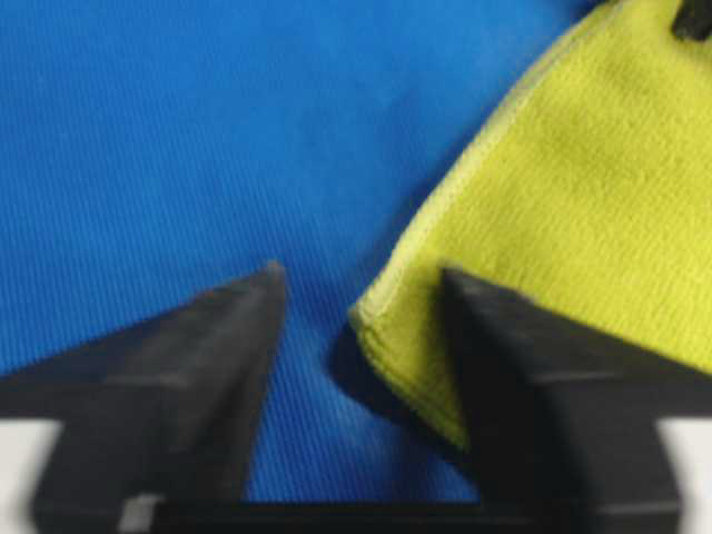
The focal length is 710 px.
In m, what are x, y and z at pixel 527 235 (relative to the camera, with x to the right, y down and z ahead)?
(0.046, -0.007, 0.176)

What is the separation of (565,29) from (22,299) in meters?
0.151

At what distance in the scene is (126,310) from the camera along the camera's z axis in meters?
0.153

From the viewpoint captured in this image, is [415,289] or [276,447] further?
[415,289]

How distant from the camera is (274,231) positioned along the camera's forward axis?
162mm

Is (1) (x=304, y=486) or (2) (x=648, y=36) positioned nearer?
(1) (x=304, y=486)

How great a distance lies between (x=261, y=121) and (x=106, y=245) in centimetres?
4.7

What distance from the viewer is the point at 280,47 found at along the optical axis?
18.0cm

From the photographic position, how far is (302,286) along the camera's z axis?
0.159 metres

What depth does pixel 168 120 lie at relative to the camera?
0.170 meters

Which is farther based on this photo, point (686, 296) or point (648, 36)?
point (648, 36)

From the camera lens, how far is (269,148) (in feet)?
0.556

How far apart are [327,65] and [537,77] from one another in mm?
55

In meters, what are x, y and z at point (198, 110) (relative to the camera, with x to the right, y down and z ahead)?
(-0.035, -0.037, 0.171)

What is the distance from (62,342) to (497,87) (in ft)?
0.396

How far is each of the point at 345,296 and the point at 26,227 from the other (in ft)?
0.241

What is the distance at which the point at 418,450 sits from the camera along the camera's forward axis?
14.7 centimetres

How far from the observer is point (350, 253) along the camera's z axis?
16.1cm

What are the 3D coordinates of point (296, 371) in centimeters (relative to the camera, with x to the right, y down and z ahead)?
(-1.0, 2.3, 15.2)

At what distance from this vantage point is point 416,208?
0.177 m

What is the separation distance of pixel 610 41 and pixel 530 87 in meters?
0.027
